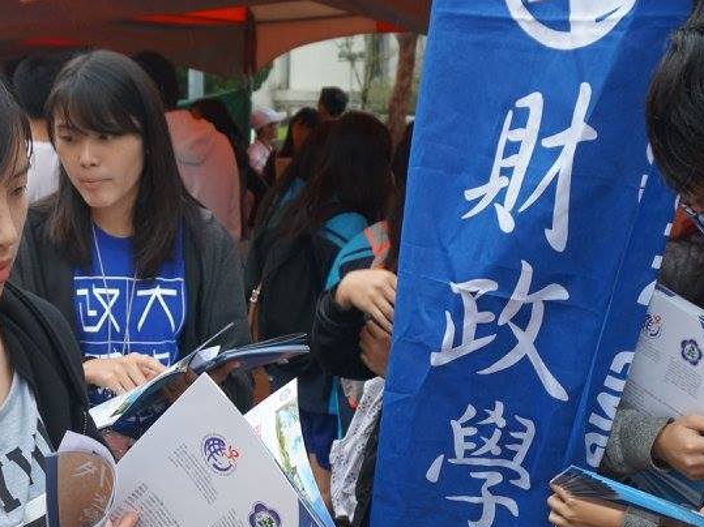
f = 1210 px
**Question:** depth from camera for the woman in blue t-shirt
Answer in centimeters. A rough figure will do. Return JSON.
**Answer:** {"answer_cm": 201}

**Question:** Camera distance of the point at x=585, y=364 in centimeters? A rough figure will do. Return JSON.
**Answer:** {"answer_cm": 136}

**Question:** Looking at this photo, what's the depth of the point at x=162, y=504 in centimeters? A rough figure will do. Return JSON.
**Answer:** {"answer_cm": 118}

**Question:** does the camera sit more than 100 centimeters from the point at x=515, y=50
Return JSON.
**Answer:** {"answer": true}

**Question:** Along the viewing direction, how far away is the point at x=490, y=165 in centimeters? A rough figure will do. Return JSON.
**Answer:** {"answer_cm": 135}

